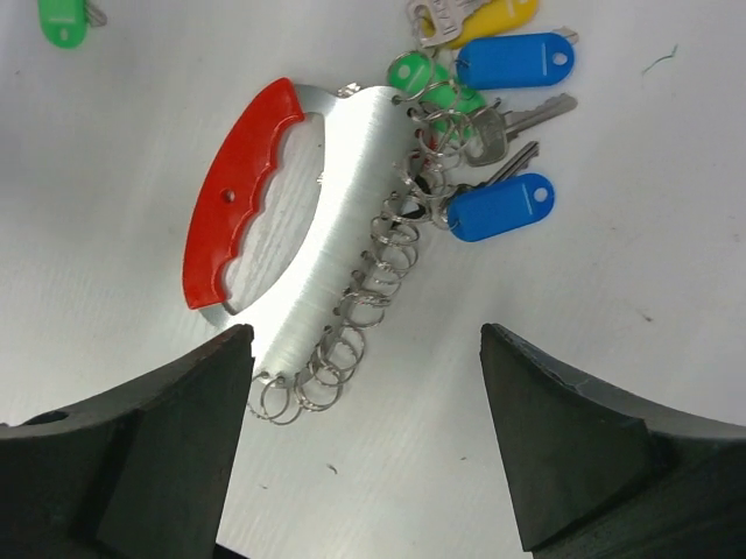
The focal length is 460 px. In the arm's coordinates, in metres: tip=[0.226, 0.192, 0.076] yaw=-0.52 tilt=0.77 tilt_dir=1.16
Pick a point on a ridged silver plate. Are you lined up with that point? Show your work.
Ridged silver plate: pixel (339, 223)
Where the gripper would land if lowered straight down: (383, 298)
Error right in the picture ≈ -0.021 m
Error up in the picture ≈ 0.036 m
Picture right, in the arm's axes = (cos(yaw), sin(yaw)) = (cos(-0.52), sin(-0.52)) = (0.868, -0.497)
Picture up, in the arm's axes = (-sin(yaw), cos(yaw)) = (0.497, 0.868)
Move = error right · picture right + error up · picture up = -0.021 · (0.868, -0.497) + 0.036 · (0.497, 0.868) = (0.000, 0.042) m
Target = tip + move = (0.226, 0.192) + (0.000, 0.042) = (0.226, 0.234) m
Length of the move = √(0.000² + 0.042²) = 0.042 m
Lined up (within 0.02 m)? 0.042 ≥ 0.02, so no
